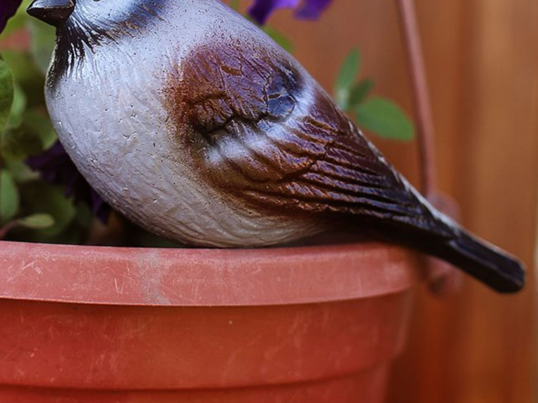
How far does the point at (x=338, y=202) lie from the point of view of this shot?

0.376 m.

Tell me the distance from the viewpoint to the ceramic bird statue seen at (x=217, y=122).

0.361 m.

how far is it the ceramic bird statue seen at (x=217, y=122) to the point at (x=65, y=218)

0.100 m.

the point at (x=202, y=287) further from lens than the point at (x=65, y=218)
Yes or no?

No.

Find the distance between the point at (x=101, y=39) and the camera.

0.361 m.

